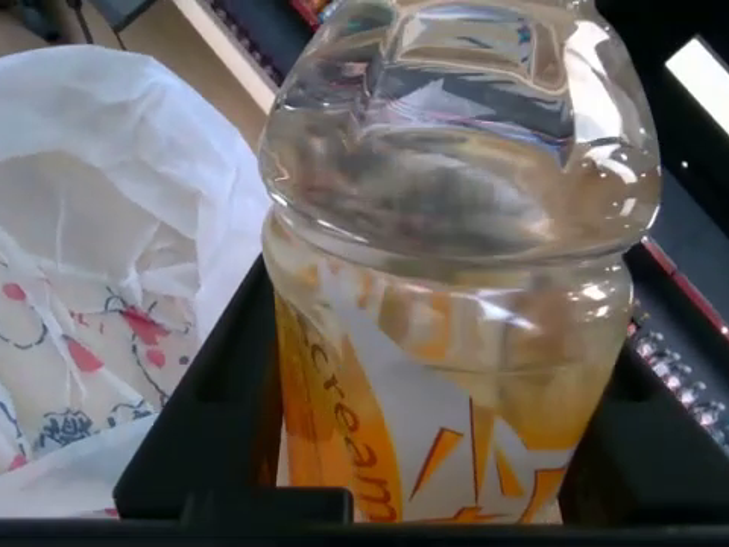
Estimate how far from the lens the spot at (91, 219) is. 0.396 m
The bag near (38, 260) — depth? 0.336 m
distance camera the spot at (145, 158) 0.396 m
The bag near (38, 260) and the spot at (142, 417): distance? 0.131 m
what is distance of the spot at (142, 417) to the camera 0.306 m
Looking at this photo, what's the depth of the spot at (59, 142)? 0.369 m
